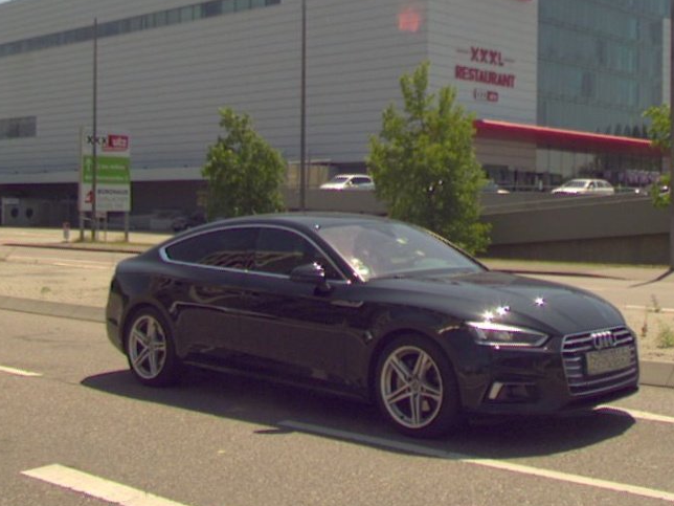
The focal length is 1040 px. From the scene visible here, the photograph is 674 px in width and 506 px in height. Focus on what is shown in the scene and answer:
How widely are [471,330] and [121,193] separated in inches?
2017

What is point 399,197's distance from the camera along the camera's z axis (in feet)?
136

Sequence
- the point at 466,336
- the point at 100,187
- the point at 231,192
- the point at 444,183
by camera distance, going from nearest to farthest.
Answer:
the point at 466,336
the point at 444,183
the point at 231,192
the point at 100,187

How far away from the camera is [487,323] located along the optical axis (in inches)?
248

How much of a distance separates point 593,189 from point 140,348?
4951 cm

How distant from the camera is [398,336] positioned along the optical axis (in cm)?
689

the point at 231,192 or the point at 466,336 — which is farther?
the point at 231,192

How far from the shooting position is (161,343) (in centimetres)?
842

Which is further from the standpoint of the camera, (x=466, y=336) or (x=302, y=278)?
(x=302, y=278)

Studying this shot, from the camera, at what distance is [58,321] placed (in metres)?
14.1

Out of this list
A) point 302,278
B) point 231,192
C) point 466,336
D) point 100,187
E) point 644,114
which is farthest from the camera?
point 100,187

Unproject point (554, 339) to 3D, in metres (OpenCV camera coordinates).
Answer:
(1.33, 0.51, 6.37)

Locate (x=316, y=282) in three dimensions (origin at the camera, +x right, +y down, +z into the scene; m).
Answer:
(-0.13, 0.19, 7.12)

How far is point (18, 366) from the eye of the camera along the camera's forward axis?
393 inches

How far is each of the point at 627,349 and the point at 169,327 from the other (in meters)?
3.64

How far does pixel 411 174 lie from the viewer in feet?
134

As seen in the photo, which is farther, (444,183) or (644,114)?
(444,183)

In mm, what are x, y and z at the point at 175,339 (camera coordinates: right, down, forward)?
(-1280, 668, 8443)

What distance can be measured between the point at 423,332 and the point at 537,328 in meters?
0.75

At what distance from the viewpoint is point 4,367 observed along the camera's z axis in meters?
10.0

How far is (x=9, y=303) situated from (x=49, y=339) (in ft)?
12.4

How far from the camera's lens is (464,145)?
42.3m

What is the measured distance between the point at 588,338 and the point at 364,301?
4.66 ft
